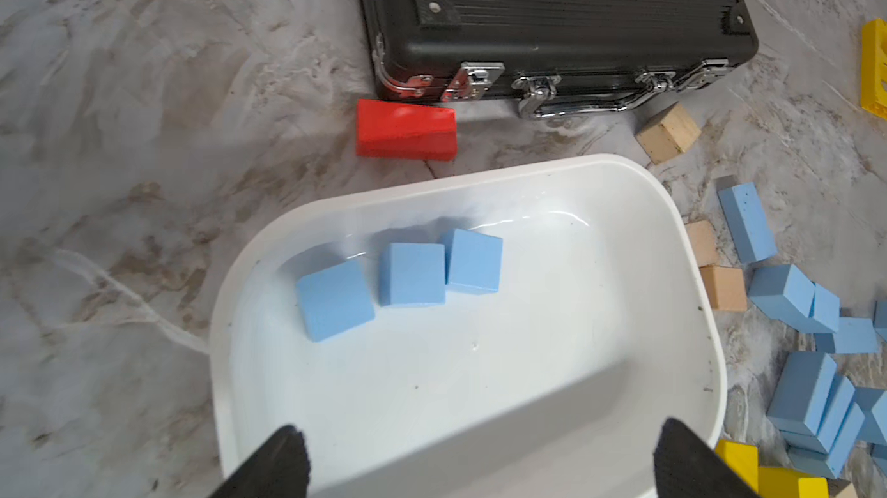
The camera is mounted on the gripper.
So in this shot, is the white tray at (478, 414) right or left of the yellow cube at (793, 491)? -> left
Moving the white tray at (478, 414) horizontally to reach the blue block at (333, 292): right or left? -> left
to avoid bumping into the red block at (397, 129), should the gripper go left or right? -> right
